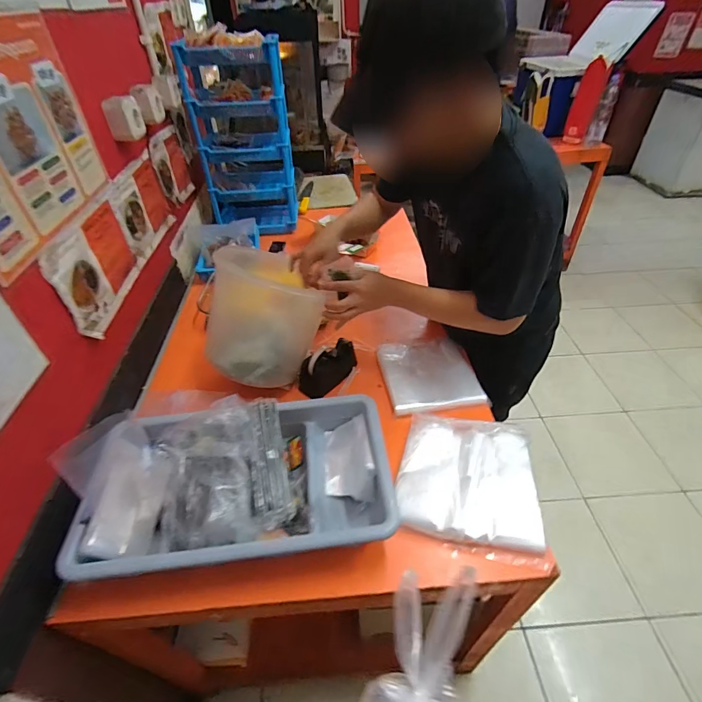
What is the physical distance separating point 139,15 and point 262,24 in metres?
0.89

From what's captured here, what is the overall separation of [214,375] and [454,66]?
2.702 ft

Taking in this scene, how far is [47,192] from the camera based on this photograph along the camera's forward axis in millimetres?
685

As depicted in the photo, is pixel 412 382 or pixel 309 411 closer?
pixel 309 411

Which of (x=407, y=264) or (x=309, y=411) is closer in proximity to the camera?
(x=309, y=411)

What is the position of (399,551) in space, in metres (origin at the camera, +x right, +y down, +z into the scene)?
(0.098, 0.408, 0.804)

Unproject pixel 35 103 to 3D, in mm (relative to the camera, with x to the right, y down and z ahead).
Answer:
(-535, -419, 669)

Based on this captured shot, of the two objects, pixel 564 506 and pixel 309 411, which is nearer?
pixel 309 411

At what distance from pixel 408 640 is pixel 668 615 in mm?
1599

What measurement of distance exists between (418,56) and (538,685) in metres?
1.60

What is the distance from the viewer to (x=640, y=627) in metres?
1.28

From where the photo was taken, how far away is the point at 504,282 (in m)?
0.71

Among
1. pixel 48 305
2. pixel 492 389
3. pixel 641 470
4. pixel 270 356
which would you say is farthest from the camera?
pixel 641 470

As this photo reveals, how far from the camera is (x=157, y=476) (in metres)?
0.64

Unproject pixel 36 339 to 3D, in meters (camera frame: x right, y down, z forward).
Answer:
(-0.506, -0.018, 0.634)

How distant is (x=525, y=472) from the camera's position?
2.423 feet

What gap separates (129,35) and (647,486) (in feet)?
7.64

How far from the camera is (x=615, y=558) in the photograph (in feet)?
4.80

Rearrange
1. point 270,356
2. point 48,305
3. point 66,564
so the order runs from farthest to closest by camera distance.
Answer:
point 270,356
point 48,305
point 66,564

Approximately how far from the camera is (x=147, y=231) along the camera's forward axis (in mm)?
1059

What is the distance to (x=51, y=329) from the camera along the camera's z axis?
666mm

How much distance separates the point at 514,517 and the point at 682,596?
1.31m

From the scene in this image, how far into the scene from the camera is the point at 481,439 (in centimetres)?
78.2
